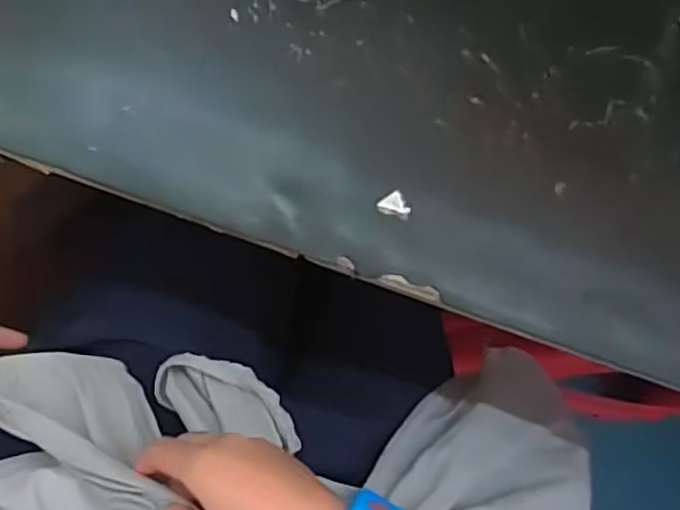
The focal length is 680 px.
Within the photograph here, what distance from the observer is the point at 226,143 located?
335mm

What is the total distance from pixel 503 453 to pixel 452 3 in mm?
316

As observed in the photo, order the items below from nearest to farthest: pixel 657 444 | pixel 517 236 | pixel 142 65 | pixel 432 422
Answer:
1. pixel 142 65
2. pixel 517 236
3. pixel 432 422
4. pixel 657 444

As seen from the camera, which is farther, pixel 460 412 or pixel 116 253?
pixel 116 253

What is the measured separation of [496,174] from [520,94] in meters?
0.04

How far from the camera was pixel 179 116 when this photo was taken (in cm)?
32.9

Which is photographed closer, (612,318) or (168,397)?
(612,318)

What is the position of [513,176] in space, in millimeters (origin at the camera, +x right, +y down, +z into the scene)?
(85, -39, 365)

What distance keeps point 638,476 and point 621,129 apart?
1240mm

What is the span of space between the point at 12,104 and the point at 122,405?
197 millimetres

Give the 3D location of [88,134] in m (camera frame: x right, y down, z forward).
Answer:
(-0.120, -0.057, 0.314)

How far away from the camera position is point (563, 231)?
370mm

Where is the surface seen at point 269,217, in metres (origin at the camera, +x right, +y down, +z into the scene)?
(-0.036, -0.018, 0.336)

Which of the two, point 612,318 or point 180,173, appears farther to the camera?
point 612,318

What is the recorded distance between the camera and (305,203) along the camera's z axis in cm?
33.9

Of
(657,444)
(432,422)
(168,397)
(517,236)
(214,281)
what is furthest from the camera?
(657,444)

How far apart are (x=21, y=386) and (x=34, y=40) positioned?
0.20 m

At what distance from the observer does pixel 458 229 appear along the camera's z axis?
13.93 inches

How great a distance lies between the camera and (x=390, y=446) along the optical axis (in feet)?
1.60

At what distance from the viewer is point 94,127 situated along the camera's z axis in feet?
1.03

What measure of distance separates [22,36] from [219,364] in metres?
0.23

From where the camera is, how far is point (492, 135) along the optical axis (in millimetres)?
363

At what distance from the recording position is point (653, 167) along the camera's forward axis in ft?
1.25
